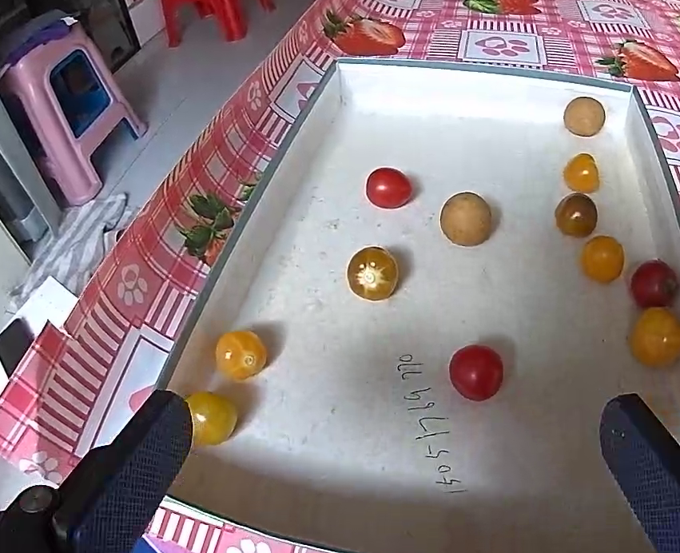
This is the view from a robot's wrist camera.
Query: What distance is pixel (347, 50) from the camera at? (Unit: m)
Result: It's 0.388 m away.
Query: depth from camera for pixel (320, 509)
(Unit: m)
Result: 0.168 m from the camera.
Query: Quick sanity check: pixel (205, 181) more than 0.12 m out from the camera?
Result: Yes
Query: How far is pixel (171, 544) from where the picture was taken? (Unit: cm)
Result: I'd estimate 16.6 cm.
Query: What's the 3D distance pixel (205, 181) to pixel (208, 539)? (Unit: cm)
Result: My estimate is 17.9 cm.
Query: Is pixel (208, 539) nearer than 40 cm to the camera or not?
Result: Yes
